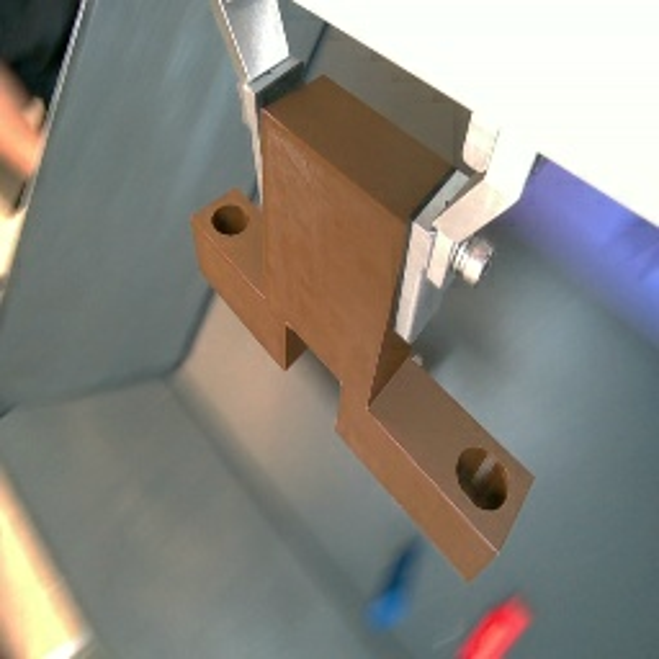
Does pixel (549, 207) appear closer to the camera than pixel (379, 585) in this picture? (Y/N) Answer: Y.
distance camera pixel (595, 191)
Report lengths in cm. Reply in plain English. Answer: Pixel (595, 191) sits 30.4 cm from the camera.
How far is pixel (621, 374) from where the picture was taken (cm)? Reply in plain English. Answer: Pixel (621, 374) sits 34.6 cm from the camera.
